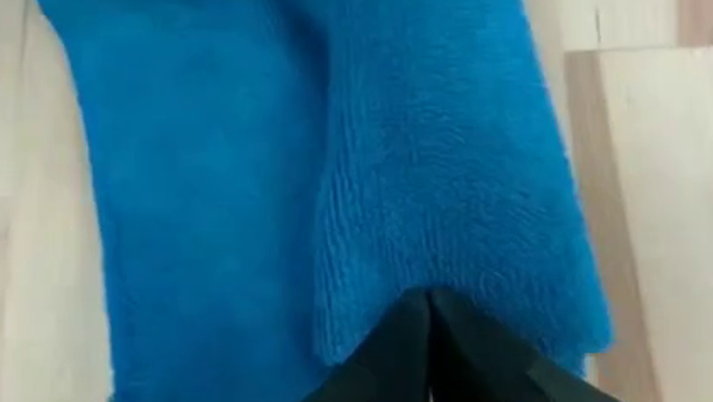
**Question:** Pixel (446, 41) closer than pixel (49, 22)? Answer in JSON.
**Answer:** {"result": true}

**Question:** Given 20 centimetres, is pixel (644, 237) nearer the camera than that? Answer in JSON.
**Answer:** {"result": true}

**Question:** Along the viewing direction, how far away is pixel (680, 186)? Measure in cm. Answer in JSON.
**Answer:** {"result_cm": 12.4}

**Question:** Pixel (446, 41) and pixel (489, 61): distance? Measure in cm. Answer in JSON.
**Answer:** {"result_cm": 1.0}

